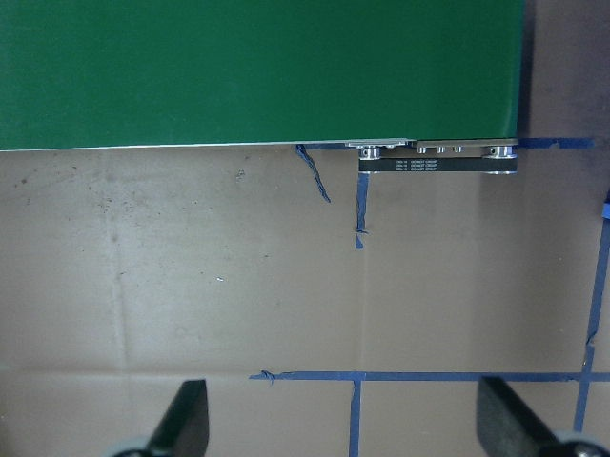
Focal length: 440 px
Of pixel [203, 129] and pixel [538, 387], which one is farther from the camera?
pixel [538, 387]
How far is pixel [555, 319] from where the picture was taken?
about 0.447 m
Tell me the distance from the viewpoint to pixel [444, 310].
about 0.448 m
Give me the depth of pixel [229, 388].
about 0.471 m
From where this photo was taken, how far away is pixel [462, 302]?
about 0.446 m
Pixel [180, 204] is how far from the camera?
about 0.432 m
